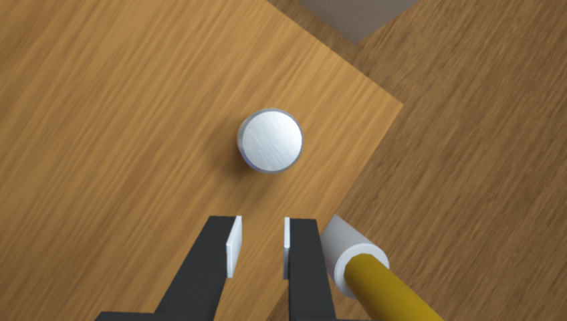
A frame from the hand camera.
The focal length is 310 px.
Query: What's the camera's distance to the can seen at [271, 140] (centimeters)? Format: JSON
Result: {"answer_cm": 34.9}
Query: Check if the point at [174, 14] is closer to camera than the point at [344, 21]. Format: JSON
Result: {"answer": true}
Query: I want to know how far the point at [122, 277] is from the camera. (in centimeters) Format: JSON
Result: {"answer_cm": 44.2}
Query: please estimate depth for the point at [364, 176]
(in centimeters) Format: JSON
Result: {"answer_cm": 123.3}
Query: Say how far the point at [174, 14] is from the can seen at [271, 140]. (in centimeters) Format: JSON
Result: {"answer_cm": 23.1}
